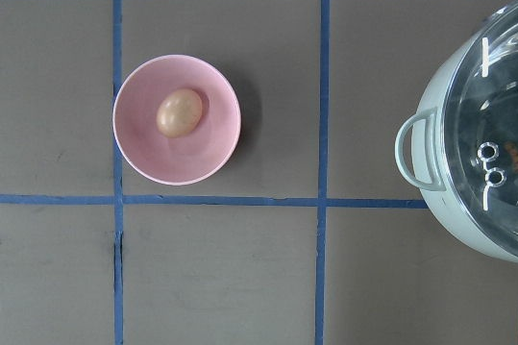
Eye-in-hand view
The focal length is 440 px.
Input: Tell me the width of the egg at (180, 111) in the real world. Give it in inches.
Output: ~2.4 inches
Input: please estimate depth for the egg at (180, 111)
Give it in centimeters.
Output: ~49.5 centimeters
